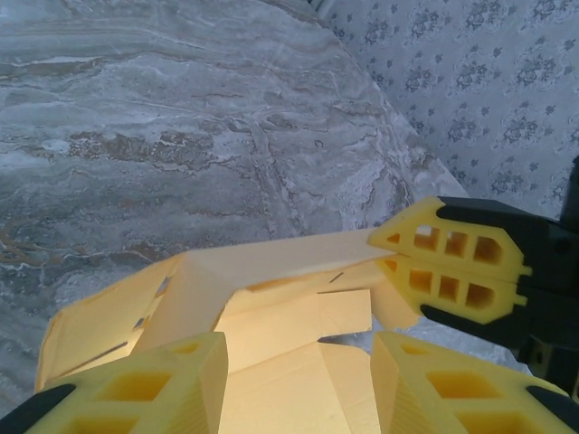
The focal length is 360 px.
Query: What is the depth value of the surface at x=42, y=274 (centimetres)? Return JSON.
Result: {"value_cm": 21.7}
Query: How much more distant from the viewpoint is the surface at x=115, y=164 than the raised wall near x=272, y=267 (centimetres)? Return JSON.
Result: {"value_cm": 15.3}
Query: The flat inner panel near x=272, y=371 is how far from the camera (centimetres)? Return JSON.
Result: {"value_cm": 25.8}
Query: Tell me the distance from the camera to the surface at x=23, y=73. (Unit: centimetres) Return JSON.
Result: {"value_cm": 27.7}
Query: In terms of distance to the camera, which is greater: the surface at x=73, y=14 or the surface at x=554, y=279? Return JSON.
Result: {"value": "surface at x=73, y=14"}
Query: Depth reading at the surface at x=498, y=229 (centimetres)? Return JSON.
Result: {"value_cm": 13.4}
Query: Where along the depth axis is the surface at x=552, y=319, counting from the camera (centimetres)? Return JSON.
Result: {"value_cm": 12.7}
